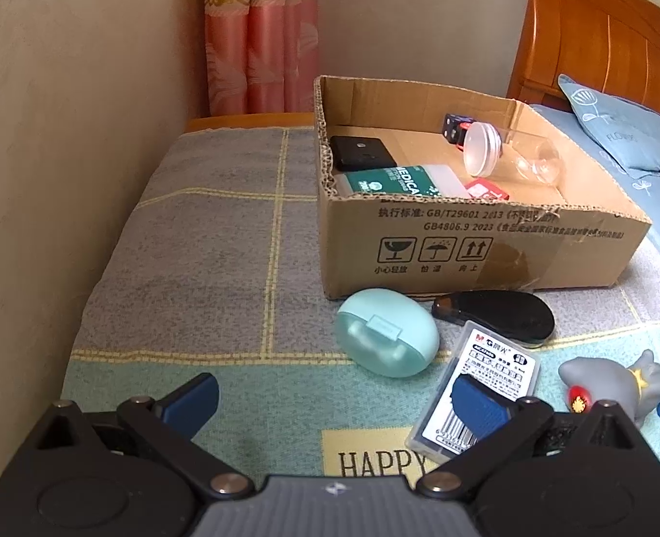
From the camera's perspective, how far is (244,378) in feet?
0.614

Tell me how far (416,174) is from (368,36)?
1073 mm

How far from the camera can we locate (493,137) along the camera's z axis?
286 mm

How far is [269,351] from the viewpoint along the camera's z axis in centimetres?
20.0

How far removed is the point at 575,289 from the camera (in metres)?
0.246

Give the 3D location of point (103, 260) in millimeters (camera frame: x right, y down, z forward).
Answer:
(-200, -10, 274)

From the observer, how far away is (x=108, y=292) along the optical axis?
0.708 ft

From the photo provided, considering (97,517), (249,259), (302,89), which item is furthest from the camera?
(302,89)

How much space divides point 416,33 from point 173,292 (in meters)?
1.207

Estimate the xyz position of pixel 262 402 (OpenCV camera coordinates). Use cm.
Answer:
(-3.6, 7.0, 17.9)

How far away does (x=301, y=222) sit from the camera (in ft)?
0.923

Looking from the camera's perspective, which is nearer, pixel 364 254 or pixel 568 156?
pixel 364 254

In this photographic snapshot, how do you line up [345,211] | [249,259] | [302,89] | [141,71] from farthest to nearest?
[302,89] → [141,71] → [249,259] → [345,211]

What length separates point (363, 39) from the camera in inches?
40.52

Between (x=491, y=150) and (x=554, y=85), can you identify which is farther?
(x=554, y=85)

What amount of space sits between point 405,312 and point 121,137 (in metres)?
0.311

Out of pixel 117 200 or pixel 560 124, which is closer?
pixel 117 200

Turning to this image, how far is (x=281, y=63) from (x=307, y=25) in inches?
14.87

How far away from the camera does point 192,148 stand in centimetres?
35.9

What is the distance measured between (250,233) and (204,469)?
219 mm

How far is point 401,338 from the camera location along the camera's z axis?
0.185m

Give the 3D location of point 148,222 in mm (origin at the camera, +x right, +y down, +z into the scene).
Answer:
(-148, -39, 267)

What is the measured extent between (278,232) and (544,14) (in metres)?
1.220
